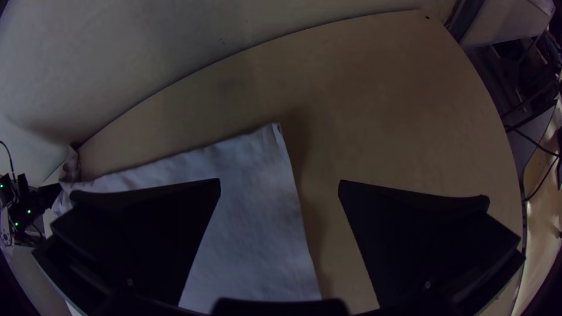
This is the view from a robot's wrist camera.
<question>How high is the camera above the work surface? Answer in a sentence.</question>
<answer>The lens's height over the work surface is 17.3 cm.</answer>
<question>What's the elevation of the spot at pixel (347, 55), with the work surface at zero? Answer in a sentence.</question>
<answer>Relative to the work surface, the height of the spot at pixel (347, 55) is 0.0 cm.</answer>
